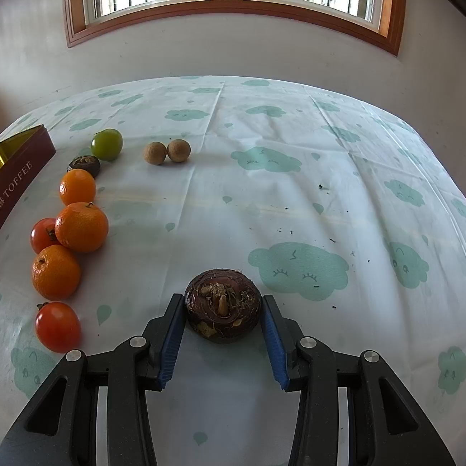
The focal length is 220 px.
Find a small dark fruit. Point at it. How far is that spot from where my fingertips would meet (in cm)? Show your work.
Where the fingertips would meet: pixel (223, 304), depth ≈ 12.9 cm
Small dark fruit: pixel (221, 300), depth ≈ 10.0 cm
Ahead = object depth - fingertip depth = 10.0 - 12.9 = -2.9 cm
Right of the fingertips ≈ -0.1 cm
Down from the fingertips ≈ -1.0 cm
Distance = √(ahead² + right² + down²) = √((-2.9)² + (-0.1)² + (-1.0)²) = 3.1 cm
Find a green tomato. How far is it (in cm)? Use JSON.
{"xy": [108, 141], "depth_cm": 18.8}
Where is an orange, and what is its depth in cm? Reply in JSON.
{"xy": [82, 225], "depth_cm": 12.0}
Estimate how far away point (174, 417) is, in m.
0.09
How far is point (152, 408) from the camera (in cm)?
8.8
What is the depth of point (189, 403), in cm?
9.1
